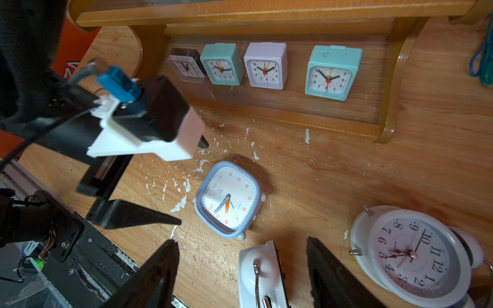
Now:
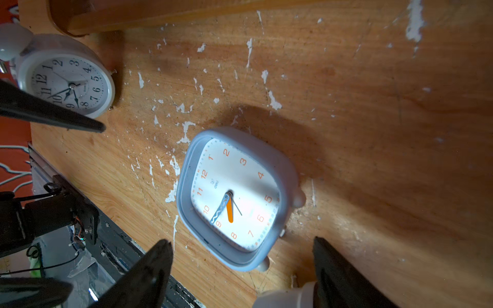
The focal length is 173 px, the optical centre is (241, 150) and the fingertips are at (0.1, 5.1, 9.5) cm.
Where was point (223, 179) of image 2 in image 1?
[225, 188]
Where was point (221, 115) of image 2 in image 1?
[226, 158]
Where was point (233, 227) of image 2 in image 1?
[227, 216]
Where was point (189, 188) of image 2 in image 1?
[203, 193]
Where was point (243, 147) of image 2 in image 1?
[241, 171]
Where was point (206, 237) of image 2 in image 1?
[210, 220]
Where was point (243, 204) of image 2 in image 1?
[235, 202]
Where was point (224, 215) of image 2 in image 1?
[222, 209]
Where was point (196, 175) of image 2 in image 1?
[209, 186]
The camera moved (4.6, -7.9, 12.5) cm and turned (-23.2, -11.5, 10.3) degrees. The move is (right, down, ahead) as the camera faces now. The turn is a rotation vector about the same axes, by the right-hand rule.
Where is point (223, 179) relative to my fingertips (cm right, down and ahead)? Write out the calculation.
Match in image 1: (225, 188)
Lens distortion: small
Without the rotation = (225, 188) rotated by (23.2, 11.5, -10.3) degrees = (261, 116)
Disparity in y = 116 - 179 = -63 px
Pixels from centre = 116 - 150 = -34 px
Depth = (focal length * move down - pixels from centre * move ahead) / disparity = (173 * (-7.9) - (-34) * 12.5) / (-63) = (-1366.7 - (-425)) / (-63) = -941.7 / (-63) = 14.9 cm
Right of the camera: about -1.6 cm
Down from the camera: about 2.3 cm
From the fingertips = (right, down, depth) - fingertips = (-1.6, 2.3, 14.9) - (0.1, 5.1, 9.5) = (-1.7, -2.8, 5.4) cm
Would closing now pinch that exact spot? no
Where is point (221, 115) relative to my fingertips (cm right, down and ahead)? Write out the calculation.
Match in image 1: (226, 158)
Lens distortion: small
Without the rotation = (226, 158) rotated by (23.2, 11.5, -10.3) degrees = (256, 85)
Disparity in x = 256 - 221 = 35 px
Pixels from centre = 256 - 241 = 15 px
Depth = (focal length * move right - pixels from centre * move ahead) / disparity = (173 * 4.6 - 15 * 12.5) / 35 = (795.8 - 187.5) / 35 = 608.3 / 35 = 17.4 cm
Right of the camera: about -2.0 cm
Down from the camera: about -3.3 cm
From the fingertips = (right, down, depth) - fingertips = (-2.0, -3.3, 17.4) - (0.1, 5.1, 9.5) = (-2.1, -8.4, 7.9) cm
Would closing now pinch that exact spot? no
